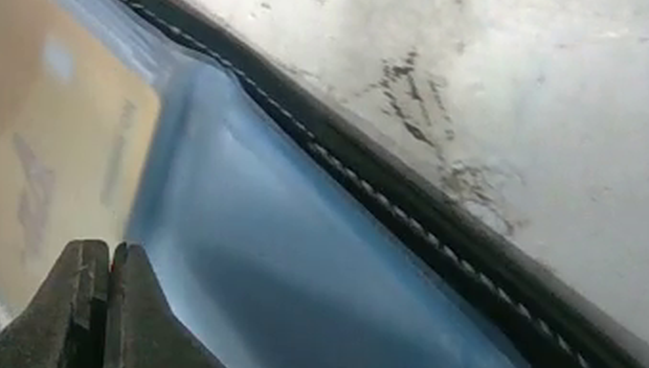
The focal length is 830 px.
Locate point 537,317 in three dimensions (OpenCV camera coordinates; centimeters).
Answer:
(2.7, 1.7, 11.8)

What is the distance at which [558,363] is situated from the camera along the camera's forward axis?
117mm

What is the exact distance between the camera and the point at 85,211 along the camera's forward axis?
6.47 inches

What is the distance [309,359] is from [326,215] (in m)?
0.026

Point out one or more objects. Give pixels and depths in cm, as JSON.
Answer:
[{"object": "blue pocket leaf", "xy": [322, 265], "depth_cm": 13.4}]

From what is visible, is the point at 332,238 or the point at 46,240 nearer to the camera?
the point at 332,238

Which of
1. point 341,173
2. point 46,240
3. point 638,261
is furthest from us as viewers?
point 46,240

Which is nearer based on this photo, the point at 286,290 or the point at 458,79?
the point at 458,79

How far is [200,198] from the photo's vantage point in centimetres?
14.6

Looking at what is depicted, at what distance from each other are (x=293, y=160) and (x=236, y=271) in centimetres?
2.4

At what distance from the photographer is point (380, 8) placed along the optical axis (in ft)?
0.395

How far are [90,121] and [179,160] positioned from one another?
0.023 metres

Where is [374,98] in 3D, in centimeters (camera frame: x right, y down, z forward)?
(0.7, -1.3, 12.6)

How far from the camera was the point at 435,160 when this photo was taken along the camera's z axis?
123 mm

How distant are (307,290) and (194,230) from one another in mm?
25

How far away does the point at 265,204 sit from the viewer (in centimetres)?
13.8

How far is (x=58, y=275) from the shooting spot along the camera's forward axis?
0.119 metres

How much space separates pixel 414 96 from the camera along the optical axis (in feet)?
0.398
